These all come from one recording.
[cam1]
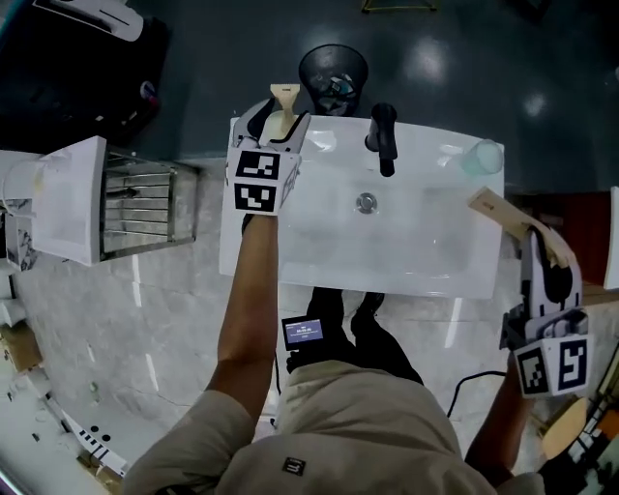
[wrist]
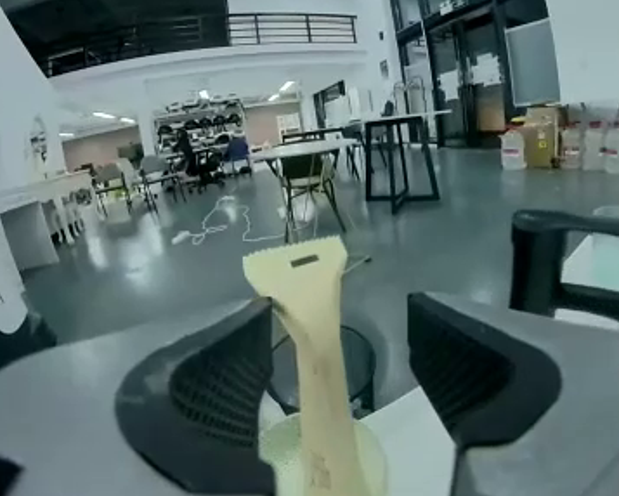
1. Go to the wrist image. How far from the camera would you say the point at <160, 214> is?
Around 3.29 metres.
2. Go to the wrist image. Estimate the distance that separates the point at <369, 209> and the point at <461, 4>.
4.29 metres or so.
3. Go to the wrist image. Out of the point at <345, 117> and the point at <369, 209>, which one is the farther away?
I think the point at <345, 117>.
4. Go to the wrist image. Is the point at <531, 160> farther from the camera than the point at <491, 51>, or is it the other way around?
The point at <491, 51> sits farther back.
